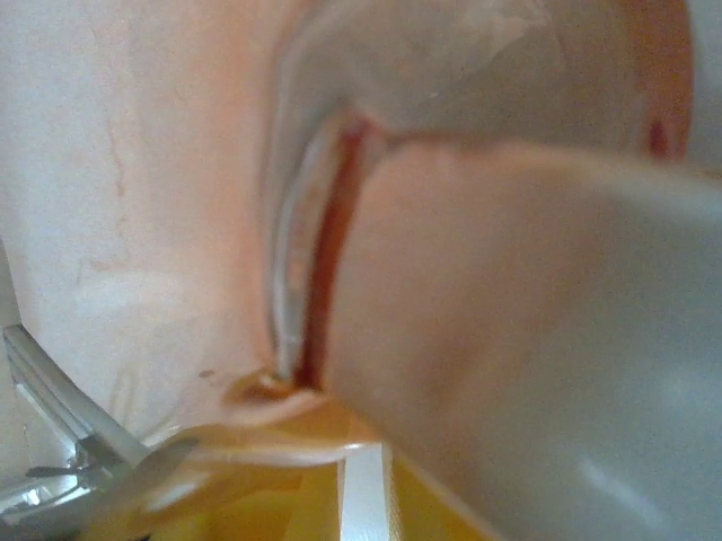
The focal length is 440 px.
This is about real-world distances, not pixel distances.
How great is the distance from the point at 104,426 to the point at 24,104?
0.709ft

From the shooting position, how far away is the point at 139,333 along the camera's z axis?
22.2 centimetres

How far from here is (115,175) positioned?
20.0 centimetres

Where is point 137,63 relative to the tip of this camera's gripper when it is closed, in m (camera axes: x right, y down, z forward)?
(-0.087, -0.113, 0.075)

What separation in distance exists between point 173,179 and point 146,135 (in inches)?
0.95

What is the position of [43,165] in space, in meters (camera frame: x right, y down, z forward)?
(-0.187, -0.063, 0.260)

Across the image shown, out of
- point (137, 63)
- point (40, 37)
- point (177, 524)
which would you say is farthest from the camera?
point (40, 37)

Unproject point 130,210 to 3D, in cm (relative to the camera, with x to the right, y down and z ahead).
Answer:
(-10.2, -2.7, 19.7)

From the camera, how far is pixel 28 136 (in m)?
0.27

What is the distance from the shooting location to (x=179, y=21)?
14.7cm

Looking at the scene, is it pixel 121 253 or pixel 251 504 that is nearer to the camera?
pixel 251 504

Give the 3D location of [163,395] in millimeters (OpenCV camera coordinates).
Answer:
(-99, 63, 224)

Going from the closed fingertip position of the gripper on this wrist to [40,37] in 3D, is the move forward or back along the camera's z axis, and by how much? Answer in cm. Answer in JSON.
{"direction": "forward", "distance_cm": 13.0}

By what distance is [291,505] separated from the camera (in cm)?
5.7

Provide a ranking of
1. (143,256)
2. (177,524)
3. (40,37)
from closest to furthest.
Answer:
(177,524) → (143,256) → (40,37)

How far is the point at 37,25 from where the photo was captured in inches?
8.78

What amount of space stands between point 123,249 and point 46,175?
101 mm

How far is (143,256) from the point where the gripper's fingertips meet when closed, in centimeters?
14.9

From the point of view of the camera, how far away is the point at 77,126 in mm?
217

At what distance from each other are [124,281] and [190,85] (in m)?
0.11

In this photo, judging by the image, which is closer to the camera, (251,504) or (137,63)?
(251,504)

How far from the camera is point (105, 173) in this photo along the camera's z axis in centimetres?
20.7

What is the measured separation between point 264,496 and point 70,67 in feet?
0.76

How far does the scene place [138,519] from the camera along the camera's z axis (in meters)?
0.05

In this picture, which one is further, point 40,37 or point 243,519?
point 40,37

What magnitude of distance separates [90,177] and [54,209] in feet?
0.22
